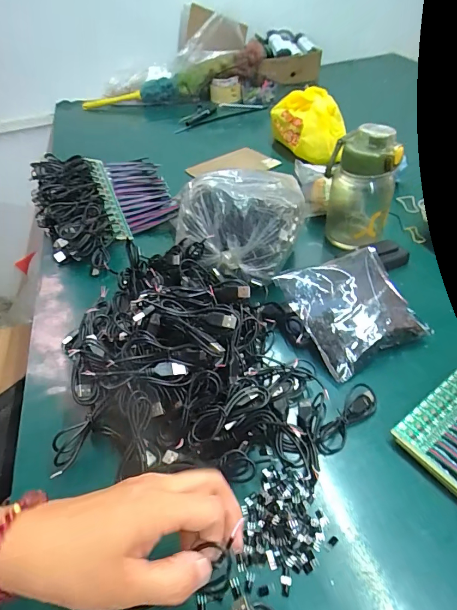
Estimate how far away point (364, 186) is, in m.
0.522
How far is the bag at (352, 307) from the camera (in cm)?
45.4
